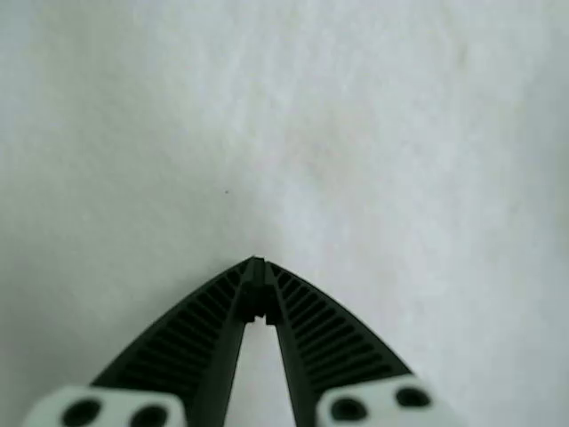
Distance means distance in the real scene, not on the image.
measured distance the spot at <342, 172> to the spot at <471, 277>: 53 mm.
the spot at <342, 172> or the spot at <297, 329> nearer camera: The spot at <297, 329>.
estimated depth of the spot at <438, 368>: 131 mm.
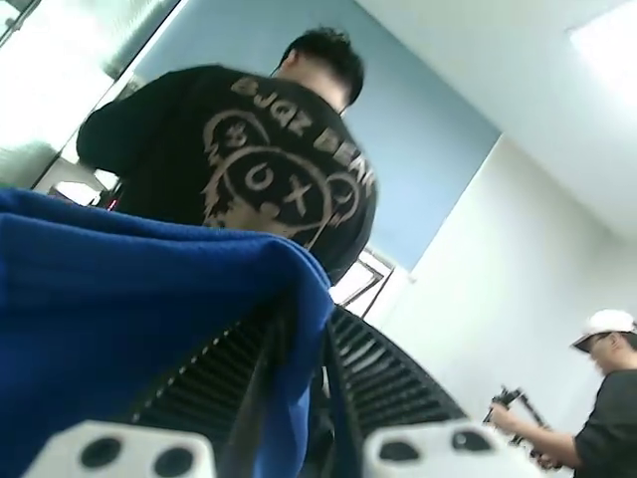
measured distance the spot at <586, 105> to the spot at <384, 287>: 1379 mm.
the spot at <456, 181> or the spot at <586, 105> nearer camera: The spot at <586, 105>.
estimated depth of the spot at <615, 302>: 2922 mm.
